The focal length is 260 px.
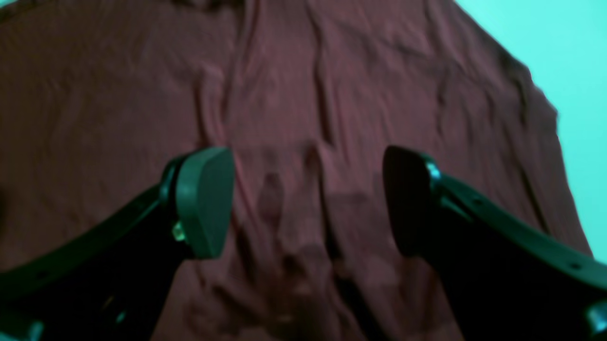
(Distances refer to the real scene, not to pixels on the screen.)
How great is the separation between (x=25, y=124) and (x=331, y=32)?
0.268 m

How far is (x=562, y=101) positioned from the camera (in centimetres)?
23.0

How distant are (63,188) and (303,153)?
6.97 inches

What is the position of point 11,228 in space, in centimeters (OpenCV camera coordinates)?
(-20.4, 4.0, 17.7)

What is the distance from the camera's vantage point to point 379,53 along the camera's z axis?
0.242 meters

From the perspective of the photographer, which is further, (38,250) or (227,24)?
(227,24)

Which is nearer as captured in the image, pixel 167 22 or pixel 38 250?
pixel 38 250

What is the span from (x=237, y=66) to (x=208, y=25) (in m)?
0.058

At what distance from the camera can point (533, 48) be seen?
0.828 feet

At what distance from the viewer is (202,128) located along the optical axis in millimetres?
208

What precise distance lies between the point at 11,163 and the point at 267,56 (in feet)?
0.708

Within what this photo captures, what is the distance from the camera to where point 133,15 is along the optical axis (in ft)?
0.811

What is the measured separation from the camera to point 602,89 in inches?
9.31

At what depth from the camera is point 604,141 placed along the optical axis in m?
0.216

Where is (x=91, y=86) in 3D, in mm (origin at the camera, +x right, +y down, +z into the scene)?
(-179, -71, 217)

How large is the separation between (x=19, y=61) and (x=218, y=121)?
0.193 meters

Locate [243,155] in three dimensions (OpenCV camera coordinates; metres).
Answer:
(-0.046, -0.012, 0.200)

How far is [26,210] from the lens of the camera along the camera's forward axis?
0.595 ft

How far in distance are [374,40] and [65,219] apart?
29.1 cm

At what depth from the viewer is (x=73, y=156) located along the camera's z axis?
195 mm
